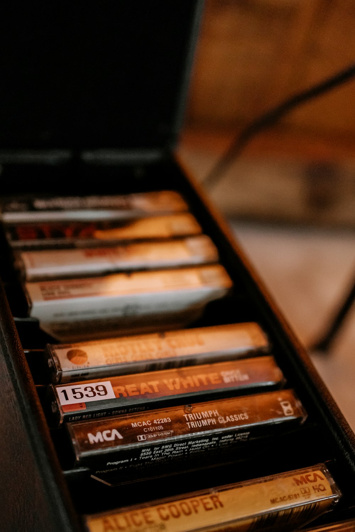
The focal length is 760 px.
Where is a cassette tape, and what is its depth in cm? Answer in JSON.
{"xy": [181, 434], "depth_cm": 34.6}
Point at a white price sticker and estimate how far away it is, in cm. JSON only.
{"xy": [85, 392], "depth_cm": 34.8}
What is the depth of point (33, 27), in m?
0.398
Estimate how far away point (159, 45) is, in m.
0.426
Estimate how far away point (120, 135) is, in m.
0.460
